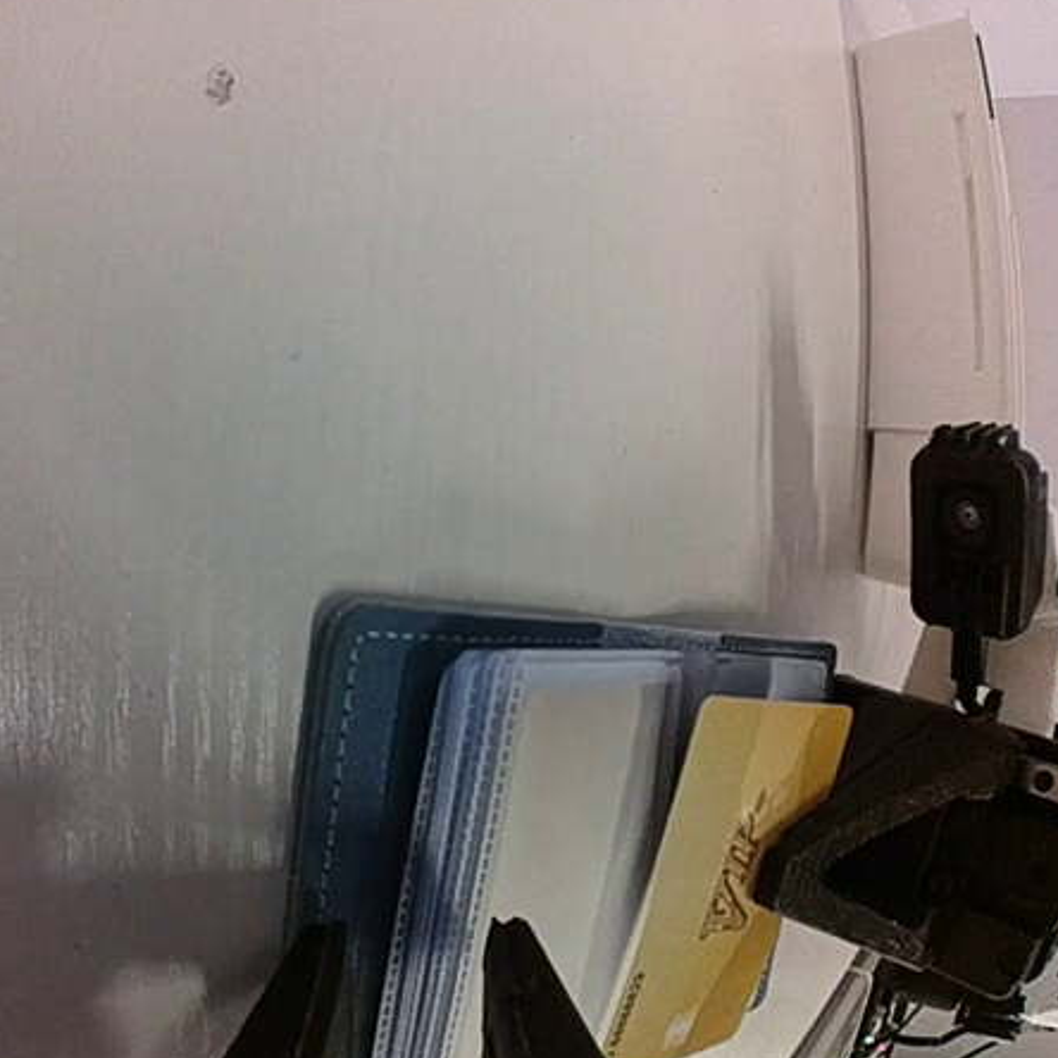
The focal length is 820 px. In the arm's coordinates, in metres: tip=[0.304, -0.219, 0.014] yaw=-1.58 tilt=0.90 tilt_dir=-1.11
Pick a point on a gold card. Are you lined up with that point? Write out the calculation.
Gold card: at (761, 763)
Where the gripper would land, going straight down: (384, 949)
Gap right in the picture ≈ 0.081 m
Gap up in the picture ≈ 0.007 m
Picture right, in the arm's axes = (cos(yaw), sin(yaw)) = (cos(-1.58), sin(-1.58)) = (-0.009, -1.000)
Picture up, in the arm's axes = (-sin(yaw), cos(yaw)) = (1.000, -0.009)
Move = gap right * picture right + gap up * picture up = 0.081 * (-0.009, -1.000) + 0.007 * (1.000, -0.009) = (0.006, -0.081) m
Target = tip + move = (0.304, -0.219) + (0.006, -0.081) = (0.310, -0.300) m
Distance to move = sqrt(0.006^2 + (-0.081)^2) = 0.081 m
Lined up (within 0.02 m)? 0.081 >= 0.02, so no
